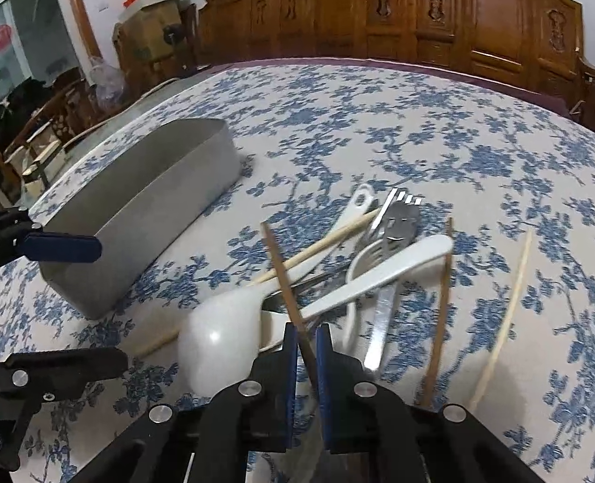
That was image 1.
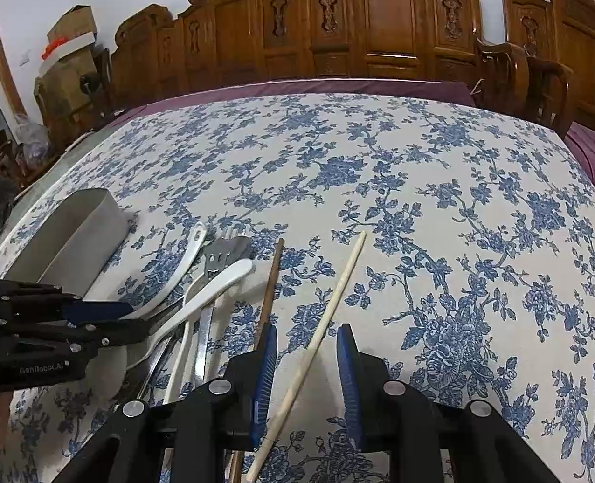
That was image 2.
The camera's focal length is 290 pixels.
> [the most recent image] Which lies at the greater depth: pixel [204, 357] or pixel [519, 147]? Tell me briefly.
Probably pixel [519, 147].
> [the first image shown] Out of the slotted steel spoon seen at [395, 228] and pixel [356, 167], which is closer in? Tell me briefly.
Looks like the slotted steel spoon seen at [395, 228].
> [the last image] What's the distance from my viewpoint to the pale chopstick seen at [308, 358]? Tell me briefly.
That's 16.4 centimetres.
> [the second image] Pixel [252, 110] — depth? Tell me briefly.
Depth: 50.3 centimetres.
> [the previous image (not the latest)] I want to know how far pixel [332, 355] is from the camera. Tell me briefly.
9.7 centimetres from the camera.
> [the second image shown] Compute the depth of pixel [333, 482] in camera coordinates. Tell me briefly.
Approximately 10.9 centimetres.
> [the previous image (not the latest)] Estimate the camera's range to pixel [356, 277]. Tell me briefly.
About 15.4 centimetres.
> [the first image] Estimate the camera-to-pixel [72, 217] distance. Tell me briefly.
About 23.3 centimetres.
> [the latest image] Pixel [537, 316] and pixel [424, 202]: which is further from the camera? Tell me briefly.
Pixel [424, 202], by depth.
